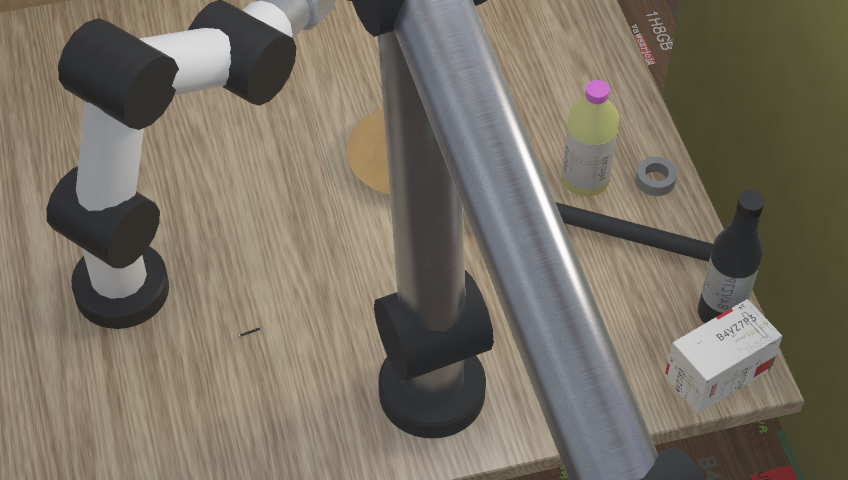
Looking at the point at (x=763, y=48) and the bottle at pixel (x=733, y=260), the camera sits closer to the bottle at pixel (x=733, y=260).
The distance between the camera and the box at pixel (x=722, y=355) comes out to 1.91 metres.
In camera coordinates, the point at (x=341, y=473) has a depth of 1.90 metres.
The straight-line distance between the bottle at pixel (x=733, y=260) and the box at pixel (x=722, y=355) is 0.12 metres.
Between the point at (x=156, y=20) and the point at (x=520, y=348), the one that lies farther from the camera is the point at (x=156, y=20).
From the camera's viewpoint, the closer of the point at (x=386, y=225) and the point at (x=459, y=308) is the point at (x=459, y=308).
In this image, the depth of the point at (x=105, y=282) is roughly 1.98 metres.
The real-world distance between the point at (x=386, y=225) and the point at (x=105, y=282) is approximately 0.38 metres.
